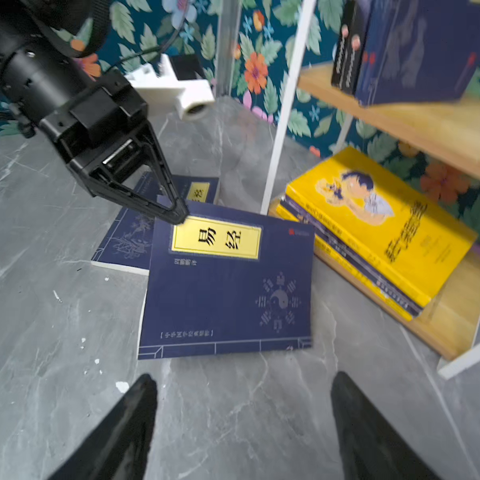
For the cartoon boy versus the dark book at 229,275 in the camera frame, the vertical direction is up.
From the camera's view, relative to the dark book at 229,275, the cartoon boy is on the right.
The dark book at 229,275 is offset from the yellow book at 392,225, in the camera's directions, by 8.0 inches left, 1.9 inches down and 3.1 inches back.
